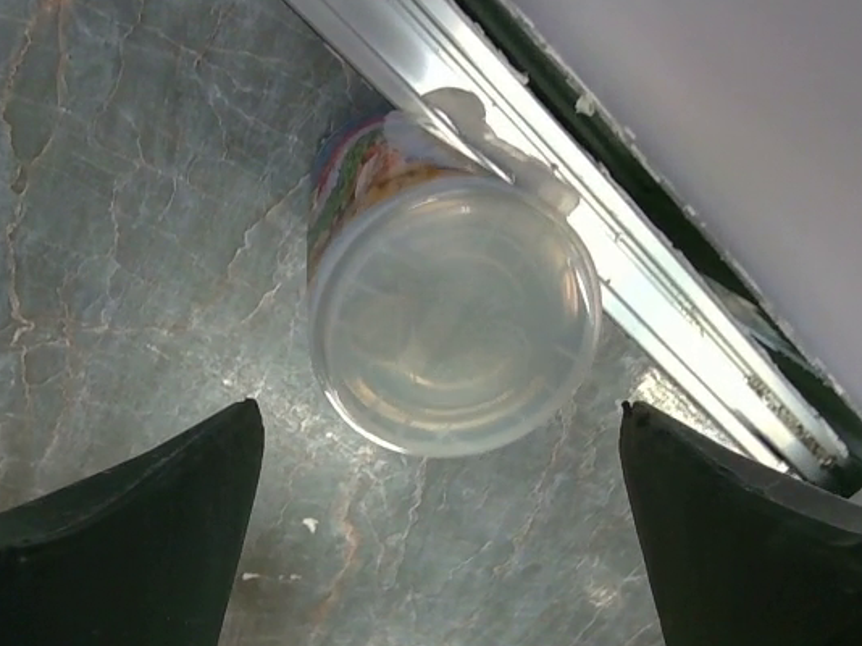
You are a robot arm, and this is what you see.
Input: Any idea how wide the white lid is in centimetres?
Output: 6.4
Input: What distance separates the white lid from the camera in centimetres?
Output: 13.5
